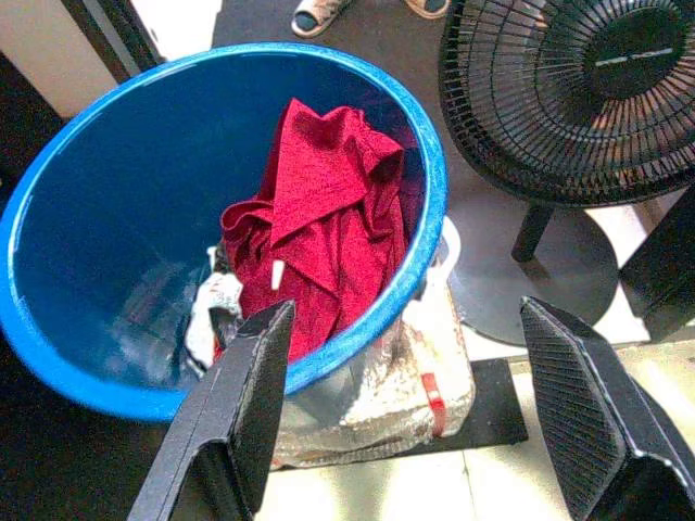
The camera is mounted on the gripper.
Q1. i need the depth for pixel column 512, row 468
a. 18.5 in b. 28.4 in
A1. b.

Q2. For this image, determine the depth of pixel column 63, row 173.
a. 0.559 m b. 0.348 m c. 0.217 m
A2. b.

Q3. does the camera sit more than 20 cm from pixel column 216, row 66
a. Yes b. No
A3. a.

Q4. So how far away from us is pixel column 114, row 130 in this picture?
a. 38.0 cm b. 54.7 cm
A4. a.

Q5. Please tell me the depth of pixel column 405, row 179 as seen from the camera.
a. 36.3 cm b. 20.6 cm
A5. a.

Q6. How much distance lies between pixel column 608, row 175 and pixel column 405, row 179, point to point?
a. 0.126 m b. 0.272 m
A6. b.

